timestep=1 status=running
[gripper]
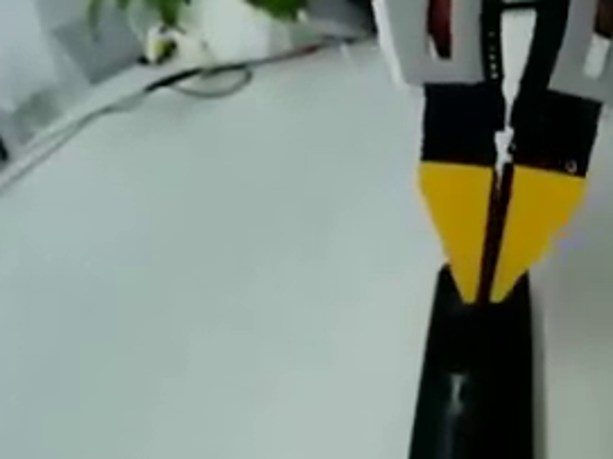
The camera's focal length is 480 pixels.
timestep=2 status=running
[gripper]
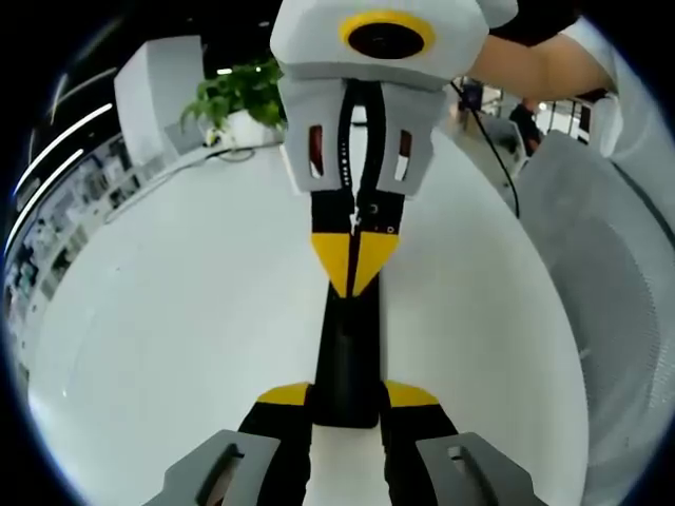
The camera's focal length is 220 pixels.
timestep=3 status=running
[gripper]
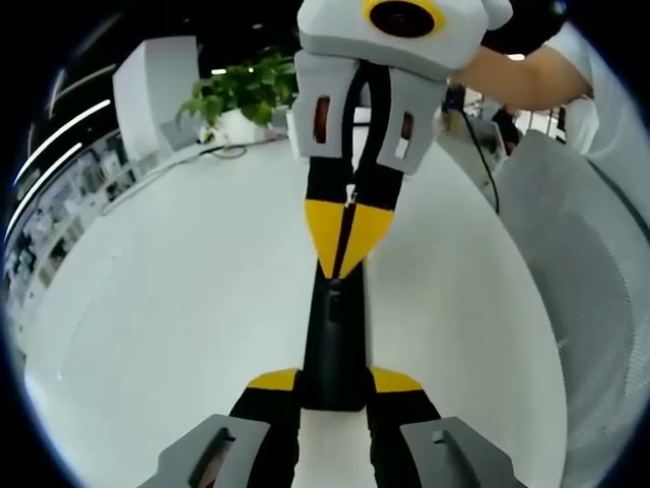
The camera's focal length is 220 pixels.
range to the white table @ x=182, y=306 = 16.5 centimetres
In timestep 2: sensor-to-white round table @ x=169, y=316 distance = 16.5 centimetres
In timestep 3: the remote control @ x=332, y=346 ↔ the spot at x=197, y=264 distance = 17.5 centimetres
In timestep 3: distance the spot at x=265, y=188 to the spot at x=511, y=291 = 35.8 centimetres
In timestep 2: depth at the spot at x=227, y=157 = 53.3 centimetres
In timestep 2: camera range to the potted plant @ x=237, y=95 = 37.4 centimetres
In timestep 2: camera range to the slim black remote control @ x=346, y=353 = 13.4 centimetres
